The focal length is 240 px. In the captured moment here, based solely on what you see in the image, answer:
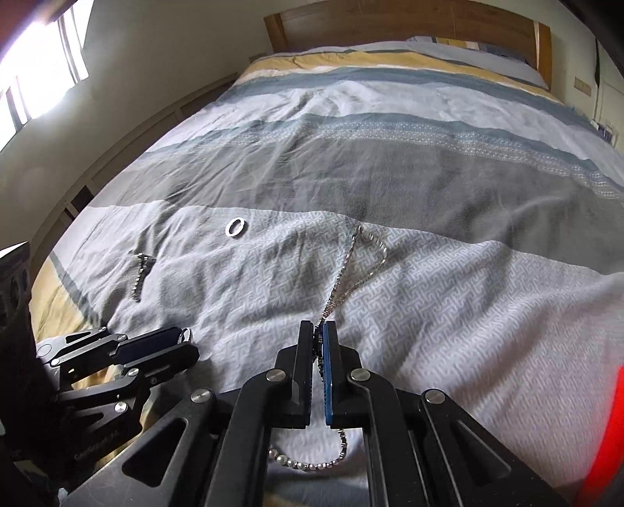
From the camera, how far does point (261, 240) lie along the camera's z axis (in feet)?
0.66

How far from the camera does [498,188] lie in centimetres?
18.3

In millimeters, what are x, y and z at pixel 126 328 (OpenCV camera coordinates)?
(-190, 61, 177)

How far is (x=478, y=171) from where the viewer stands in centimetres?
20.3

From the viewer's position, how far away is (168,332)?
143 mm

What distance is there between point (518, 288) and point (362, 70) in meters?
0.92

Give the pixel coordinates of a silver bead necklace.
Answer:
[351, 268]

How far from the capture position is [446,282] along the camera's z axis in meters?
0.14

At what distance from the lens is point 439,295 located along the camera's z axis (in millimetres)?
141

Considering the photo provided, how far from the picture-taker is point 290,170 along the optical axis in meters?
0.26

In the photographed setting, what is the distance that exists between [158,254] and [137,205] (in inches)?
7.44

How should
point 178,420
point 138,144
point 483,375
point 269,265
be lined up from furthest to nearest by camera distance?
1. point 138,144
2. point 269,265
3. point 483,375
4. point 178,420

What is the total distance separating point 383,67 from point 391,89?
0.44 metres

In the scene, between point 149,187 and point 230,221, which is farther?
point 149,187

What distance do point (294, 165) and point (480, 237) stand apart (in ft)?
0.69

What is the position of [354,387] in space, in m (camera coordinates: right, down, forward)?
(0.013, 0.042, 0.075)

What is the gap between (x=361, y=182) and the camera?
22.1cm

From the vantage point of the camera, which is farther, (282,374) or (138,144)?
(138,144)
